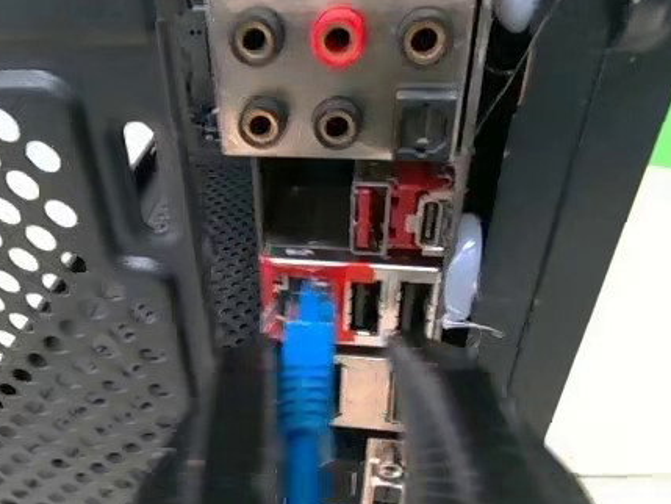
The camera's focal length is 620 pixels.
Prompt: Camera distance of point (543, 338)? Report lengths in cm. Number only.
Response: 13.4

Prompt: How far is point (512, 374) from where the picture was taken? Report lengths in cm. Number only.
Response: 14.1

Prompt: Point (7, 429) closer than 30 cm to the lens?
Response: yes

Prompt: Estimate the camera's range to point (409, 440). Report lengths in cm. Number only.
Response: 8.1

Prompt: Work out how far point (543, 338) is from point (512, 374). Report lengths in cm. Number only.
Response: 1.2

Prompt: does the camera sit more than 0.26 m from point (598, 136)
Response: no

